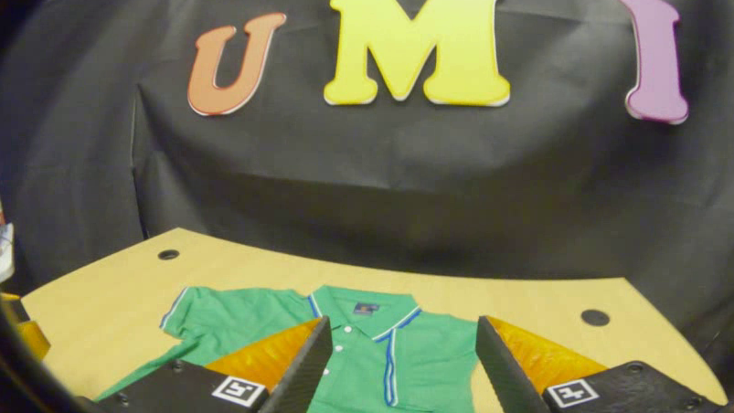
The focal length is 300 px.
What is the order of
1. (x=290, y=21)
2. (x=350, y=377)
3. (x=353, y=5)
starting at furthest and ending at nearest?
1. (x=290, y=21)
2. (x=353, y=5)
3. (x=350, y=377)

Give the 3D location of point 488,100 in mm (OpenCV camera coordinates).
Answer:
(201, -203, 434)

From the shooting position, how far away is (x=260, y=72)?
0.57 m

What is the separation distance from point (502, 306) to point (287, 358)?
424 mm

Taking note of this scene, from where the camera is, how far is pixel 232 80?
0.60 m

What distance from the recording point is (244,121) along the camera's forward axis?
609mm

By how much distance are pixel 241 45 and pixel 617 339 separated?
3.359 feet

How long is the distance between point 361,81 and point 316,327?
504 millimetres

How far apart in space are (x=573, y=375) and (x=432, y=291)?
17.10 inches

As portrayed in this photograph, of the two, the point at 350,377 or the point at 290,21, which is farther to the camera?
the point at 290,21

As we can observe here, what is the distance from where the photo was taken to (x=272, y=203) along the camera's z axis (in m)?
0.64

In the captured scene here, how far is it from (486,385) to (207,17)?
1141 mm

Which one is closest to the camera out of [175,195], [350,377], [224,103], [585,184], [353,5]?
[350,377]

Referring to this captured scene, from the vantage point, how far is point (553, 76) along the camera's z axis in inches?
14.68

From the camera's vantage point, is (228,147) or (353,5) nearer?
(353,5)

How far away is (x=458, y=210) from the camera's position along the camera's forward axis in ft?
1.67

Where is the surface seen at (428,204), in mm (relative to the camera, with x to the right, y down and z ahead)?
(110, -4, 522)

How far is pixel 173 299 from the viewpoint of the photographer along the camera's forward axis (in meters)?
0.42

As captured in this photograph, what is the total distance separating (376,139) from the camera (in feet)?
1.73

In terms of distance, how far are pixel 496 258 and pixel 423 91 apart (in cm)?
38.2

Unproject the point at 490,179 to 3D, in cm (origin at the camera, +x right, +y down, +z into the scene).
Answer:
(21.0, -5.2, 46.7)

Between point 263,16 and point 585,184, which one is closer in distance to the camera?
point 585,184

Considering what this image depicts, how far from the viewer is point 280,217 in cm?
65.0
